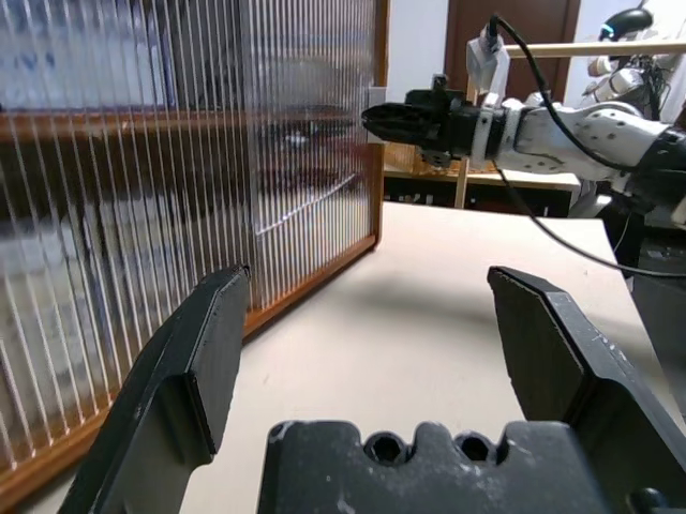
<question>is the point at [565, 477] behind the point at [546, 344] depth-wise
Return a boolean.</question>
<answer>false</answer>
<question>How far is the point at [160, 478] from where the picture was taken (centimeters)? A rough figure will do.</question>
<answer>about 7 cm</answer>
<question>Is the point at [273, 452] nearer to the point the photo was taken from than the point at [317, 220]? Return a boolean.</question>
<answer>true</answer>
<question>Checking: how far is the point at [35, 138] from my camera right now (centimeters)? A rough figure will do.</question>
<answer>about 17 cm</answer>
<question>What's the camera's distance to the point at [241, 305] (centimeters)? A rough figure will do.</question>
<answer>about 10 cm</answer>
<question>Give me the direct distance from the point at [565, 477] to the point at [160, 478]. In centimeters, please. A rough figure will do.</question>
<answer>about 6 cm</answer>
